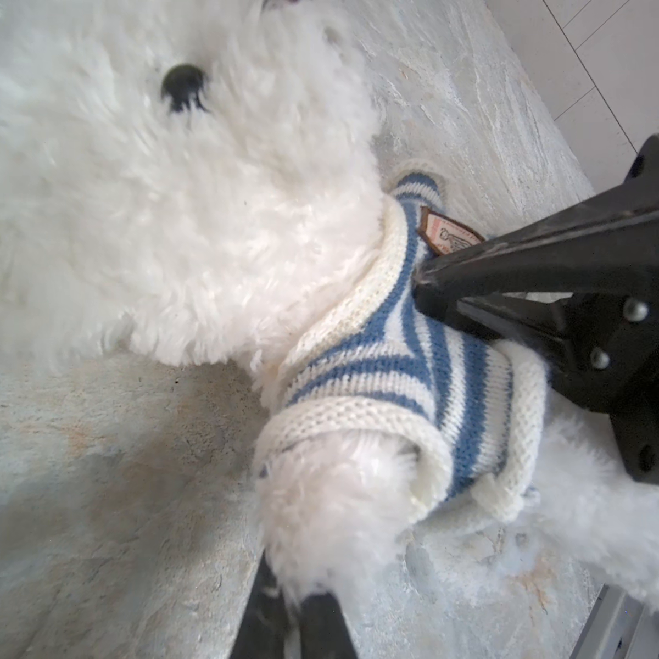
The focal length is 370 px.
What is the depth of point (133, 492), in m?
0.13
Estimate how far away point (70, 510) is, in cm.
12.0
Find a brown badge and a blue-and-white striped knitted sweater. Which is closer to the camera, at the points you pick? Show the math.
Brown badge: at (450, 236), depth ≈ 15.0 cm
Blue-and-white striped knitted sweater: at (402, 376), depth ≈ 10.2 cm
Depths: 10.2 < 15.0
Closer to the camera: blue-and-white striped knitted sweater
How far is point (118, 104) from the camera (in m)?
0.09
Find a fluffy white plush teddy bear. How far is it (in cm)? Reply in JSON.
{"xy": [150, 200], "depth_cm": 9.6}
